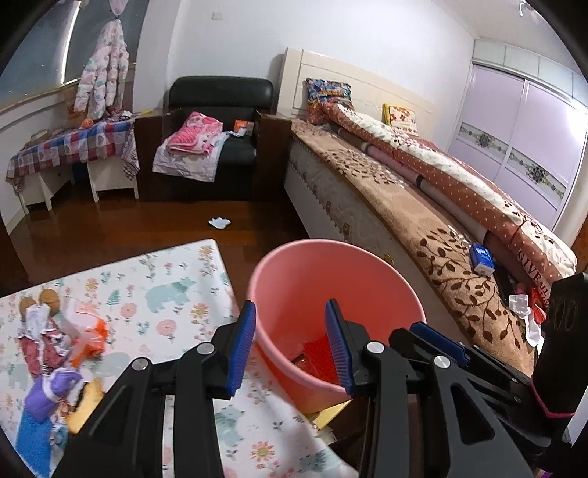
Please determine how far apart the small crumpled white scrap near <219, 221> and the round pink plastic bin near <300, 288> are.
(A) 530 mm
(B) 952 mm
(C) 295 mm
(B)
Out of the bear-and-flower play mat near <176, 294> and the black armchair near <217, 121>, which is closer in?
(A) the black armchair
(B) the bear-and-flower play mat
(B)
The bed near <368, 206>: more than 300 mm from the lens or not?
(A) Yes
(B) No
(A)
